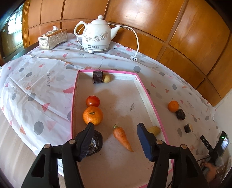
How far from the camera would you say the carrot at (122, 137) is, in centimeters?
15.8cm.

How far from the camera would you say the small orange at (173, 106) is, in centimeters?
25.6cm.

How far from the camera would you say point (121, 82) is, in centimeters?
27.7cm.

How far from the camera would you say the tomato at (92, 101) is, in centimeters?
18.5cm.

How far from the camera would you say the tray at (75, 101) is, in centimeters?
18.2cm.

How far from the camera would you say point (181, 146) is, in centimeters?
6.0cm.

